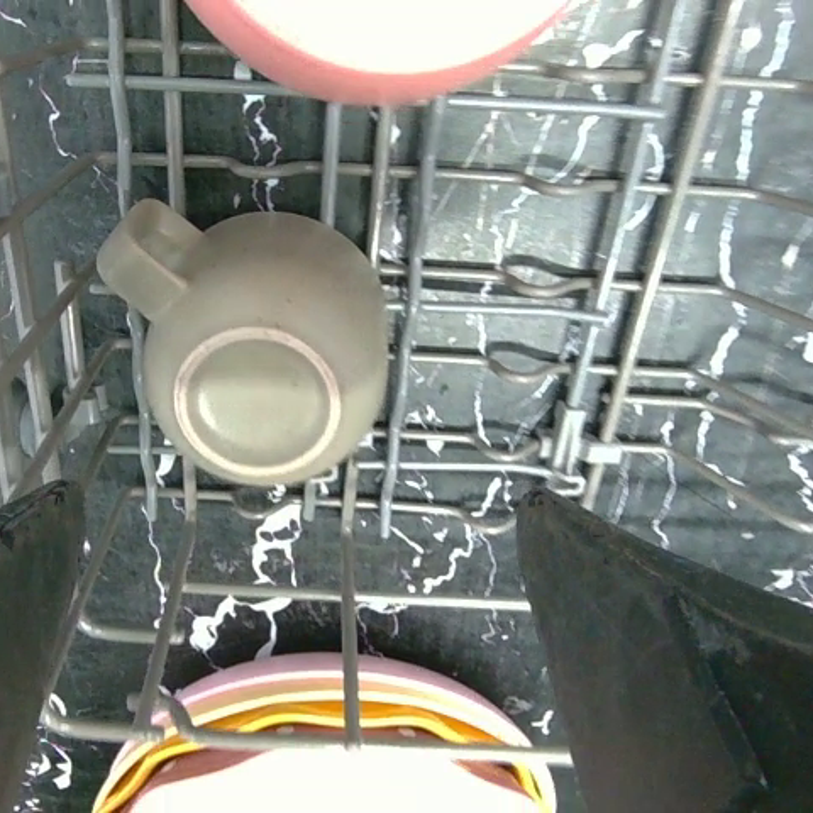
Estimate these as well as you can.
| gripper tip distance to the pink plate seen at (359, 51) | 8.6 centimeters |
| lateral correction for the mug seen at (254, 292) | left by 1.0 centimeters |
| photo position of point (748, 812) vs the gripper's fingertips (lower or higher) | lower |
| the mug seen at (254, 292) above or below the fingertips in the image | above |
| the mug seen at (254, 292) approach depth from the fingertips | 4.7 centimeters |
